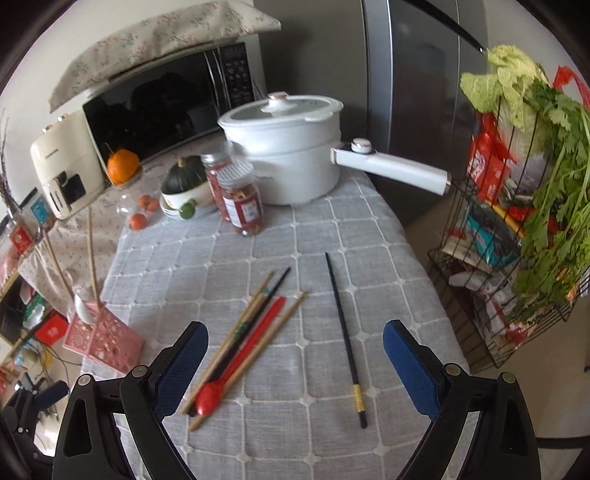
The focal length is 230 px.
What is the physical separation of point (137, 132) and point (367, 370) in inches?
25.84

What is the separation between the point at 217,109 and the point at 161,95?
161 millimetres

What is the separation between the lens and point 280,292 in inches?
12.00

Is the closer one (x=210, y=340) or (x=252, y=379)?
(x=252, y=379)

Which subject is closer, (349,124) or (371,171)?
(371,171)

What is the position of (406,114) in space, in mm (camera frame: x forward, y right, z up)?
(413, 260, 345)

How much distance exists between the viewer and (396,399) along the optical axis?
193mm

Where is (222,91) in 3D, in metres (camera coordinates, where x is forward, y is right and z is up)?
(0.439, -0.189, 0.427)

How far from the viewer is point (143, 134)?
1.316 feet

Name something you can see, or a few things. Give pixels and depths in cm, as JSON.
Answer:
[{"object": "grey tabletop", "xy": [332, 229], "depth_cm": 37.1}, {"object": "lone black chopstick", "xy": [345, 333], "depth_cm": 25.5}]

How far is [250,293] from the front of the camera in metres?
0.31

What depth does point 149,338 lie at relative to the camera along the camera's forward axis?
26.9cm

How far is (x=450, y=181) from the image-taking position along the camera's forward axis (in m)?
0.28

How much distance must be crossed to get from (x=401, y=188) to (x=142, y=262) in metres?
0.68

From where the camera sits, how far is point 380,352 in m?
0.23

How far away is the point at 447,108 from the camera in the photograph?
48.3 cm

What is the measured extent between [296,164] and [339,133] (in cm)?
10.9

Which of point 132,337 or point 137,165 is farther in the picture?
point 137,165
